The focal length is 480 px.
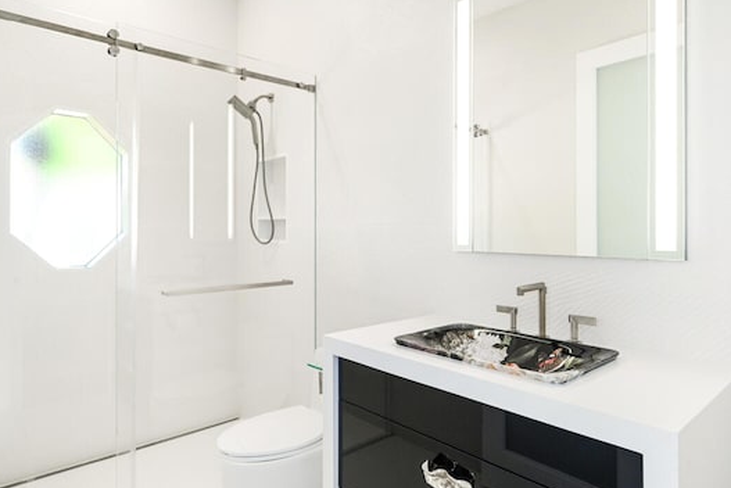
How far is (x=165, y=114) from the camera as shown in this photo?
205 cm

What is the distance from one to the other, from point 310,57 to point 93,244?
139 cm

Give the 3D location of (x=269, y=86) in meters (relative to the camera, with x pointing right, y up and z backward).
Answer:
(-0.49, 0.81, -2.44)

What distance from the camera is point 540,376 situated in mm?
1096

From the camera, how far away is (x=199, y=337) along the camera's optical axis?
2.23 m

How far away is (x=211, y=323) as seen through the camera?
2.27m

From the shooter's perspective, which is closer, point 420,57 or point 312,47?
point 420,57

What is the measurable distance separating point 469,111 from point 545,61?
0.31 m

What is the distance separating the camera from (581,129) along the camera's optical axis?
1.46 meters

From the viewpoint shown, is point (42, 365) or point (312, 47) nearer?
point (42, 365)

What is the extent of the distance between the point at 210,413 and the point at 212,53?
1705 millimetres

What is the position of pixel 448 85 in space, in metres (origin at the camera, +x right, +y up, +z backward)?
(0.32, 0.61, -1.83)

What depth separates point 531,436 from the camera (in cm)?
106

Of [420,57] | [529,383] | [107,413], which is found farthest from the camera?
[107,413]

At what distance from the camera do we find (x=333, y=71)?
236cm

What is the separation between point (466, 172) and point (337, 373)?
0.85 meters

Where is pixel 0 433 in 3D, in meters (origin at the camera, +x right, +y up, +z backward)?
(-1.51, -0.78, -1.98)

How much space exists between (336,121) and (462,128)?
78 centimetres

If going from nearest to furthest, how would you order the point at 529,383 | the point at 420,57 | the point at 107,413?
the point at 529,383, the point at 420,57, the point at 107,413

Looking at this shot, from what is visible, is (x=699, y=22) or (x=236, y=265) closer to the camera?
(x=699, y=22)

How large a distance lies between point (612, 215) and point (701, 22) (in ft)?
1.74

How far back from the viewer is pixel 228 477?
177 centimetres

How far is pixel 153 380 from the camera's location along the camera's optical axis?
82.5 inches
